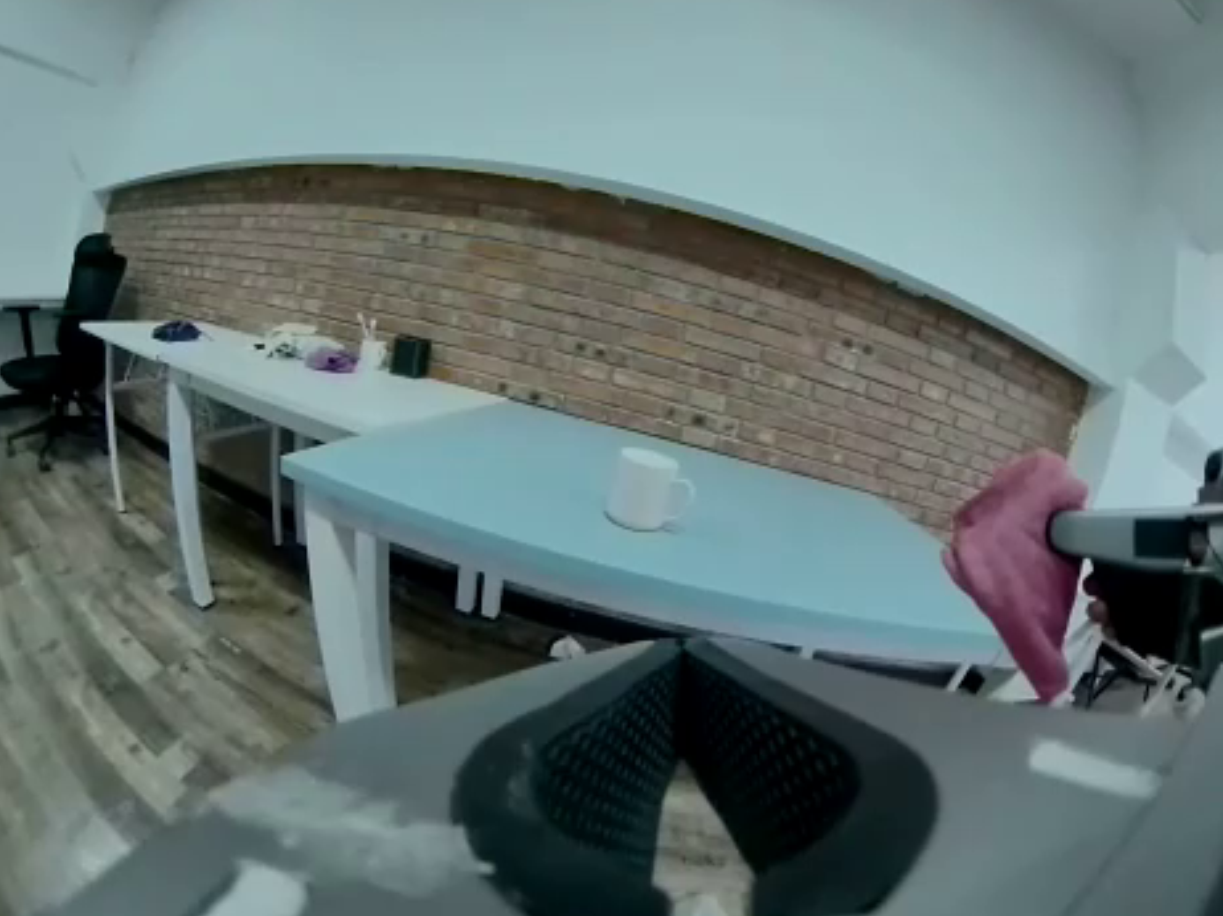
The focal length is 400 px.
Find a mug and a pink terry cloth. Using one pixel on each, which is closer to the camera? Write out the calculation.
Mug: at (639, 499), depth ≈ 49.6 cm
Pink terry cloth: at (999, 559), depth ≈ 19.1 cm
Depths: 19.1 < 49.6
Answer: pink terry cloth
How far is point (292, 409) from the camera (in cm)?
59.1
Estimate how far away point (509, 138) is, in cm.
91.8
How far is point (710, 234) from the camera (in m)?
1.065
